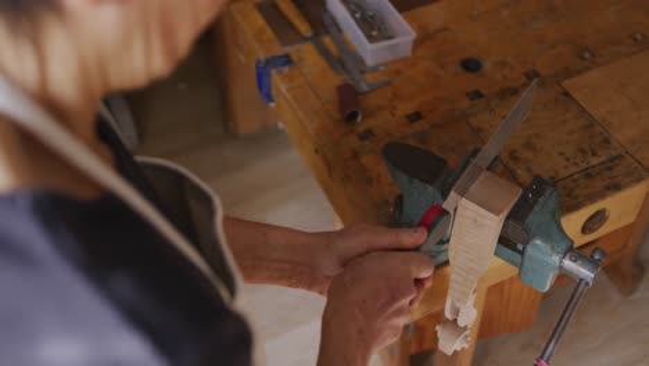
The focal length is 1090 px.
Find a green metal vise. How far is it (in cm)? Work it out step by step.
Position in the image: (519, 229)
Edges: (386, 162), (596, 271)
Apparent size = √((596 - 386)² + (271 - 162)²) = 237 px
Real size ≈ 26.3 cm
Depth = focal length × real size / apparent size = 1090 × 26.3 / 237 = 121.0 cm
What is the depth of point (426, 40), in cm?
153.9
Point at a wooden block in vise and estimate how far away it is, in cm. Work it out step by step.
Position in the image: (473, 253)
Edges: (447, 354), (492, 173)
Apparent size = √((492 - 447)² + (354 - 173)²) = 187 px
Real size ≈ 19.8 cm
Depth = focal length × real size / apparent size = 1090 × 19.8 / 187 = 115.4 cm
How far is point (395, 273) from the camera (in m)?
1.23
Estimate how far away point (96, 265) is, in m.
0.84
